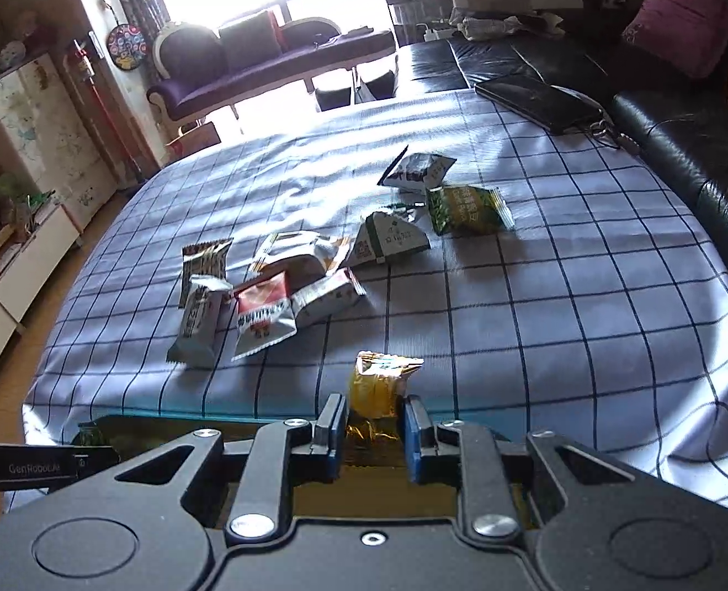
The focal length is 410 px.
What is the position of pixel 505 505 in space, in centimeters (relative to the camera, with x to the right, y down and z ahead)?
(2.3, 3.4, 5.9)

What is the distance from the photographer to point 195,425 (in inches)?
9.60

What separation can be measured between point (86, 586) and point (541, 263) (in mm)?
299

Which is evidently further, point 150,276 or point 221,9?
point 221,9

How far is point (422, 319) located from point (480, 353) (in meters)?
0.047

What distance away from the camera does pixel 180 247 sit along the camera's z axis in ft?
1.379

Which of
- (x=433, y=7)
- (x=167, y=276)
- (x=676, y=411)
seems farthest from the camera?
(x=433, y=7)

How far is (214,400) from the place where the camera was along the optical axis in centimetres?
26.2

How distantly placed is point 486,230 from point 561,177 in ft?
0.360

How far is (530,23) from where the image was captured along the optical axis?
1508 mm

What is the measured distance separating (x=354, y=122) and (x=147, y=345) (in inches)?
14.37

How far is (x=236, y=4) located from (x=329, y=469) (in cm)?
336.6

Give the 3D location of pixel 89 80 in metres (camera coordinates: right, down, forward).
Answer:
(-1.731, -1.367, 1.905)

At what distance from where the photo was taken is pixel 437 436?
0.322ft

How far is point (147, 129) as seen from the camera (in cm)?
234.1

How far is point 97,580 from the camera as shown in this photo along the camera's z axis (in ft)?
0.120

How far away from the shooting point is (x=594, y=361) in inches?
8.55

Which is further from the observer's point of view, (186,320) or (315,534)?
(186,320)

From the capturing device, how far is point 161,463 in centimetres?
7.3

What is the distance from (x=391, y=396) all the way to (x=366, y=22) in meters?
3.109

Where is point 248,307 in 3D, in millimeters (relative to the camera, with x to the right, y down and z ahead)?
(-84, 8, 290)

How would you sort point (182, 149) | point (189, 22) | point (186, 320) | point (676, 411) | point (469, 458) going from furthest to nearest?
point (189, 22) > point (182, 149) > point (186, 320) > point (676, 411) > point (469, 458)
